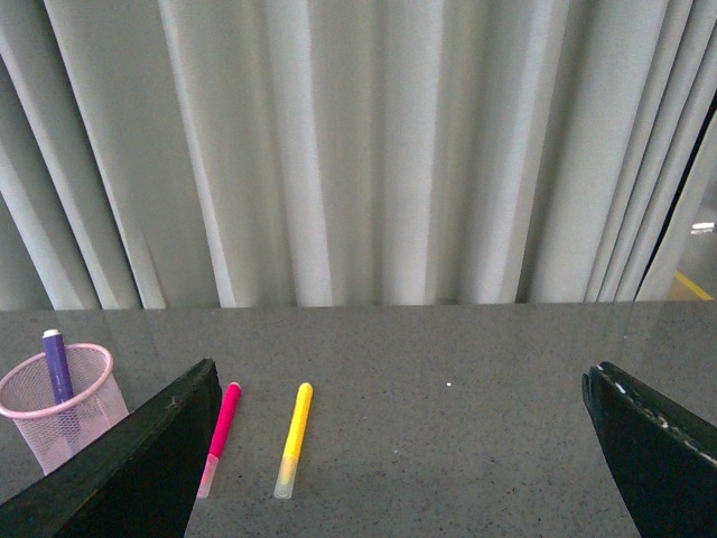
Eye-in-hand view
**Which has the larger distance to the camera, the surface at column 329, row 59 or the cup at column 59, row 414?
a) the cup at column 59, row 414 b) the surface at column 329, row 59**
b) the surface at column 329, row 59

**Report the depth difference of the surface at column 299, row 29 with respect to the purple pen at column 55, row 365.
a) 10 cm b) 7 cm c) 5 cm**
a) 10 cm

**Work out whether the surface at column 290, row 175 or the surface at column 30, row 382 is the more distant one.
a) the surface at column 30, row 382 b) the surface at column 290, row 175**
b) the surface at column 290, row 175

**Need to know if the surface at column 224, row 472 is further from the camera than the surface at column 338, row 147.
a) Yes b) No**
b) No

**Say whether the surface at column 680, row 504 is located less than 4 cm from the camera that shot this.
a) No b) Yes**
a) No

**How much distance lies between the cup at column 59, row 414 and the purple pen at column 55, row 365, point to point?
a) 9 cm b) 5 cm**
b) 5 cm

